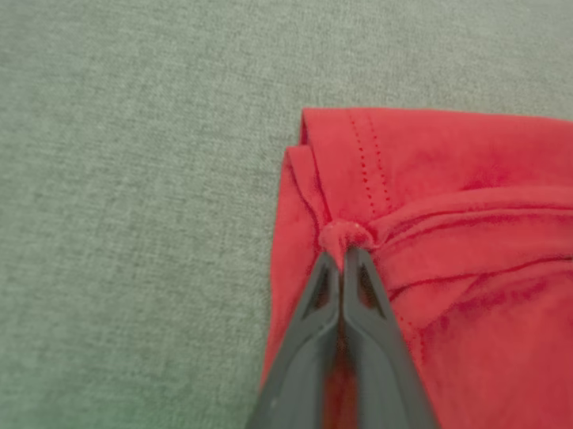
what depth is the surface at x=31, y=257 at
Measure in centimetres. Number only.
9.7

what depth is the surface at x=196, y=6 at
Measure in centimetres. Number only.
15.6

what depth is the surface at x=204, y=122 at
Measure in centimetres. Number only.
12.4

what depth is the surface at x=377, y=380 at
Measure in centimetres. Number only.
6.5

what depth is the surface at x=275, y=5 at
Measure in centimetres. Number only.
16.5

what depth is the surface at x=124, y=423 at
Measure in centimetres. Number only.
8.2

